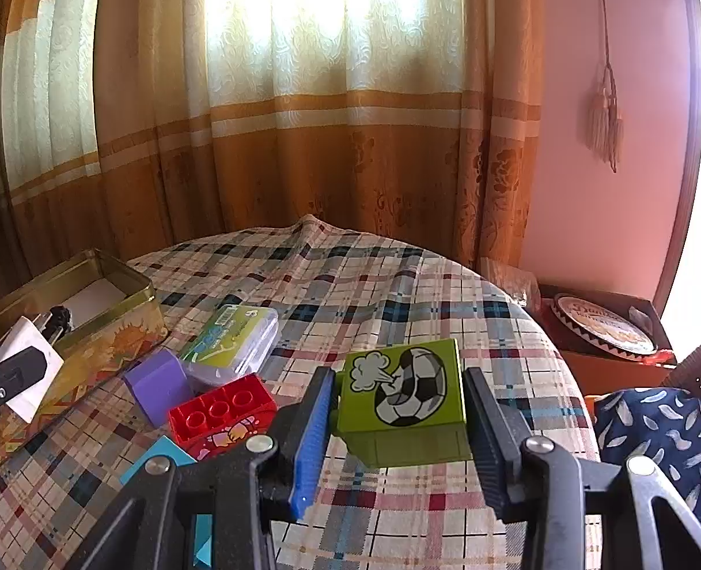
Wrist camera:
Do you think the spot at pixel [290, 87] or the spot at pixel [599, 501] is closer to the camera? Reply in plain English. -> I'd say the spot at pixel [599, 501].
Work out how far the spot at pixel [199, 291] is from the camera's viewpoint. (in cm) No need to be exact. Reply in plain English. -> Estimated at 36 centimetres.
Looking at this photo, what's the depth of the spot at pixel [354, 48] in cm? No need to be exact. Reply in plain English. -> Depth: 52 centimetres.
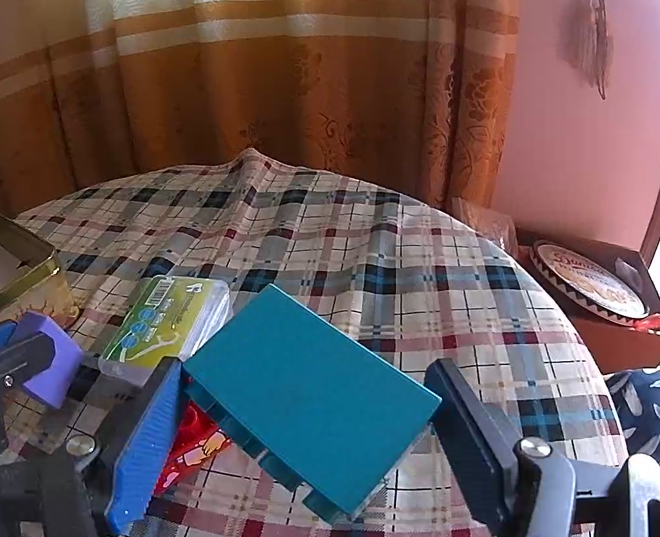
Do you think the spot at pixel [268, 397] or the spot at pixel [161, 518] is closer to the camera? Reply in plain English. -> I'd say the spot at pixel [268, 397].
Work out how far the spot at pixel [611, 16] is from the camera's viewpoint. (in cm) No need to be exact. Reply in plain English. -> Estimated at 51 centimetres.
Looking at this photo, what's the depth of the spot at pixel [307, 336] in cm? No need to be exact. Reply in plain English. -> Depth: 11 centimetres.
